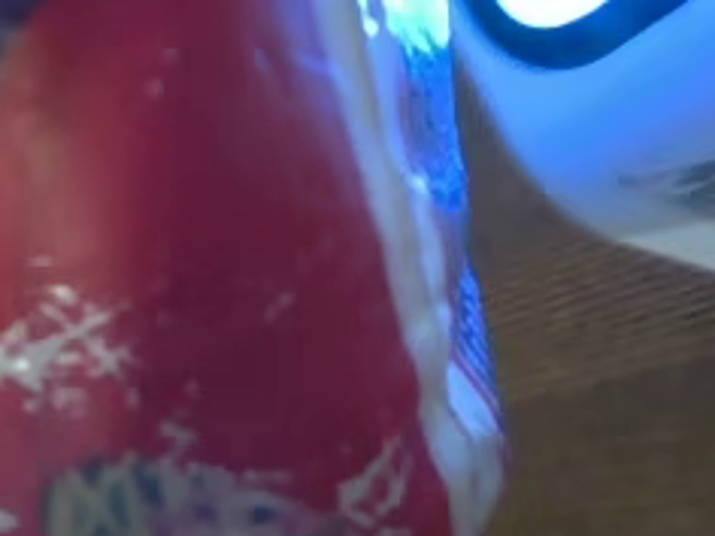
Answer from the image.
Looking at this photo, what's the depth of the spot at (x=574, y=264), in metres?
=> The camera is 0.226 m from the spot at (x=574, y=264).
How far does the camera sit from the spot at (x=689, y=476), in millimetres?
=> About 203 mm from the camera.
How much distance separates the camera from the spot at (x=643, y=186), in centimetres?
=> It's roughly 15.0 cm from the lens.
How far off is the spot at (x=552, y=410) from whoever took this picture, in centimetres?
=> Its depth is about 22.9 cm.
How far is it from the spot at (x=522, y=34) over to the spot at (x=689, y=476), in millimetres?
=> That's roughly 97 mm.
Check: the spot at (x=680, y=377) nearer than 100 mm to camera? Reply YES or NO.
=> NO
